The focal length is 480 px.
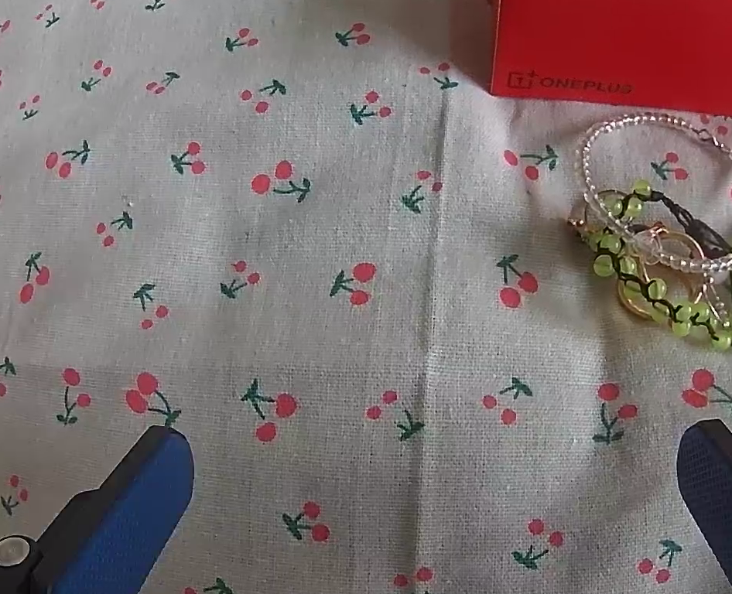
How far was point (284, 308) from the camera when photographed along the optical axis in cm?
16.0

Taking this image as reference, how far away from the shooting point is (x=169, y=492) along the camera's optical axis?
0.335 ft

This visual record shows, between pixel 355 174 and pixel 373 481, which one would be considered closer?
pixel 373 481

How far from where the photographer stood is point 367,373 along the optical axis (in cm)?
15.1

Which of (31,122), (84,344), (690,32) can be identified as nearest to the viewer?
(690,32)

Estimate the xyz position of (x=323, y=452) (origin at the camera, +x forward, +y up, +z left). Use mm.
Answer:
(146, -41, 12)

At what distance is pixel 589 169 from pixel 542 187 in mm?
17

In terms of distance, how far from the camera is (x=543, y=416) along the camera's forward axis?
0.143 m

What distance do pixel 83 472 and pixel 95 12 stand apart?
178mm

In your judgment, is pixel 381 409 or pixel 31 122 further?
pixel 31 122

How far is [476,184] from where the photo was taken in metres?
0.164

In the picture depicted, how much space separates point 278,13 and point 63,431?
0.158 meters

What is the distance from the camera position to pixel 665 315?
14.3 centimetres

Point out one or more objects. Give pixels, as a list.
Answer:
- green bead bracelet (723, 329)
- clear bead bracelet (600, 142)

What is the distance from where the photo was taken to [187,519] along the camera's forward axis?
0.144 metres

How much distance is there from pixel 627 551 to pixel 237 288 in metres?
0.131

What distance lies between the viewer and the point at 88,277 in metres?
0.169

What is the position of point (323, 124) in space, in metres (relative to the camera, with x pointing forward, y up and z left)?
(0.173, 0.054, 0.014)
